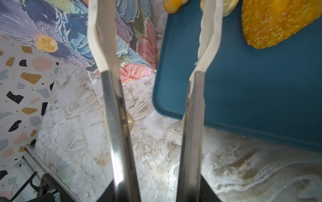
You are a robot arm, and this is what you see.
TCP proximity winner the dark-blue tray near (x=244, y=87) vs the seeded loaf near (x=272, y=23) - The dark-blue tray.
